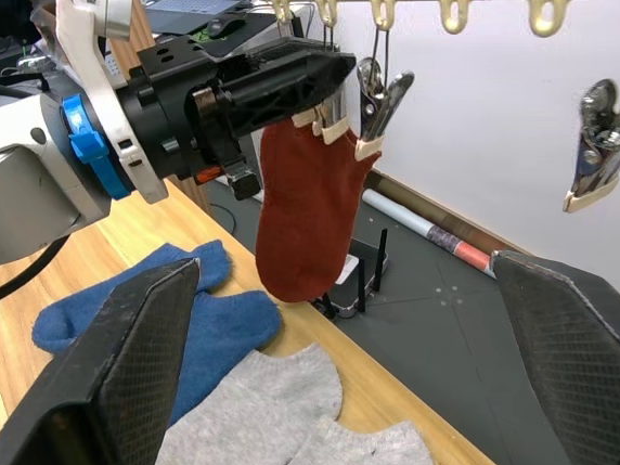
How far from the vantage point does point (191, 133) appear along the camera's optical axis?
187mm

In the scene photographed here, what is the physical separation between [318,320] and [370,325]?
0.719 m

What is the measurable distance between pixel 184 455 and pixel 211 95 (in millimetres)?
234

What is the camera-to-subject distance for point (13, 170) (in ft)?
0.511

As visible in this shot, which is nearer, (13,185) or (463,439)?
(13,185)

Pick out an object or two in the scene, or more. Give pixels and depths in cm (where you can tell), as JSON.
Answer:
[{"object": "blue sock", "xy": [197, 324]}, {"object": "tabletop", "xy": [94, 235], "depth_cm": 47.2}, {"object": "clip hanger", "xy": [452, 1]}, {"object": "rust-red sock", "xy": [301, 212], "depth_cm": 31.5}]

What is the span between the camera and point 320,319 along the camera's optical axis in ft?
1.187

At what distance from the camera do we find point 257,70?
18.7 cm

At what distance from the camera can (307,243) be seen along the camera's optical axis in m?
0.336

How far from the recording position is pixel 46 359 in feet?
1.188

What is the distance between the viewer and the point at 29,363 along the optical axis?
1.181 ft

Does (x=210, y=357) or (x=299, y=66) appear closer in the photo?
(x=299, y=66)

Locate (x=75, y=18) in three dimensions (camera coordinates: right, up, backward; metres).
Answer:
(-0.090, 0.082, -0.158)

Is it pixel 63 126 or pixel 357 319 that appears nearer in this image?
pixel 63 126

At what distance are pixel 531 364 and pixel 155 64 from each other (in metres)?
0.180

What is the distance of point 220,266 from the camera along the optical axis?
1.329ft

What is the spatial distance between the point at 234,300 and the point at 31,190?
0.739 ft

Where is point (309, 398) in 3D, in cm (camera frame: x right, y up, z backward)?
(0.0, -12.0, -31.0)
